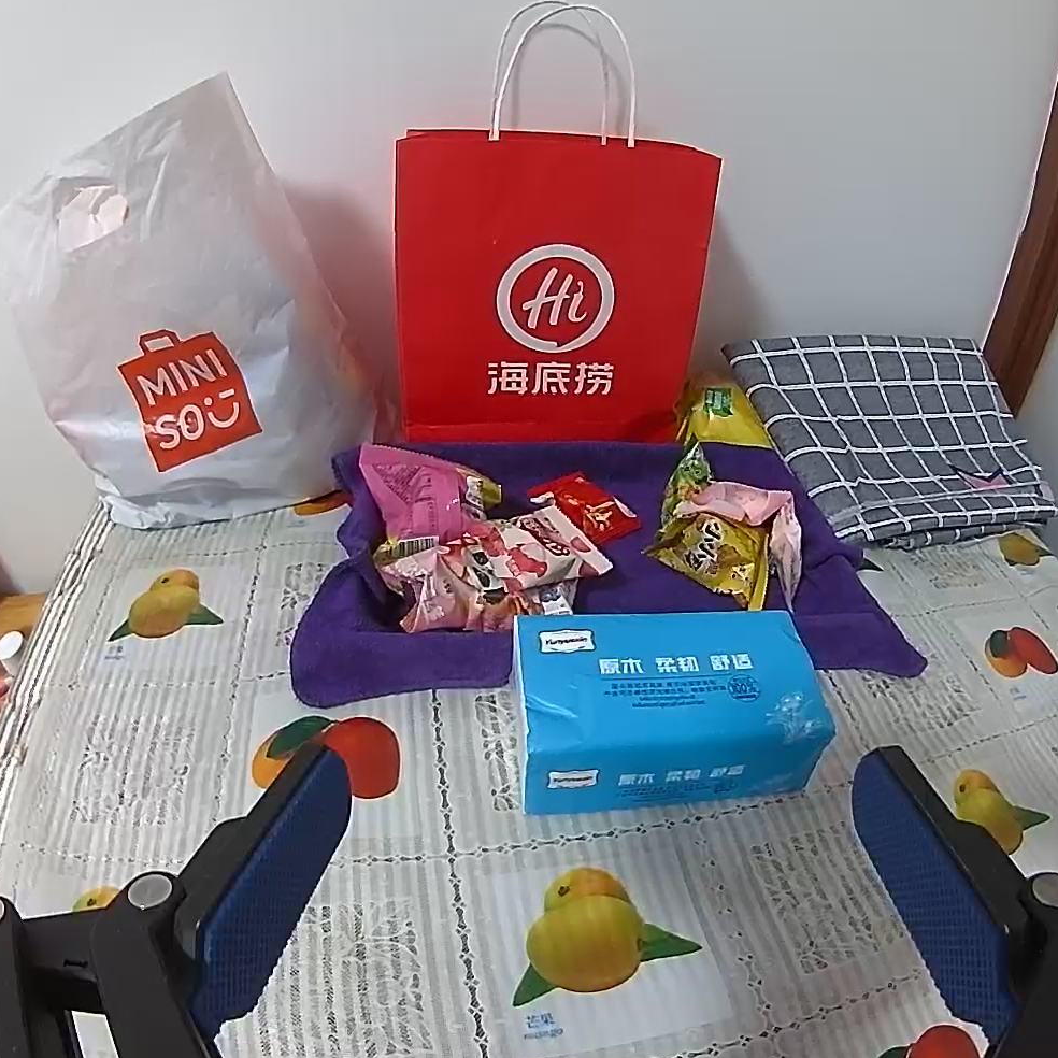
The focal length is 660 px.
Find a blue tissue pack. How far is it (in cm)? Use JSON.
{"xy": [668, 703], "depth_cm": 30.5}
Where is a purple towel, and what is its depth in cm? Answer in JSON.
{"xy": [397, 651], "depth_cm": 34.5}
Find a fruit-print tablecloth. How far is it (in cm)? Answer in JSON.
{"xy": [613, 995], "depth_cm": 24.6}
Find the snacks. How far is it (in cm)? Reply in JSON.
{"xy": [504, 555], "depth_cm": 38.6}
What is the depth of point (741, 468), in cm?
54.0
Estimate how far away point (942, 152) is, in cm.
51.6
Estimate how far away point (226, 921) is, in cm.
6.4
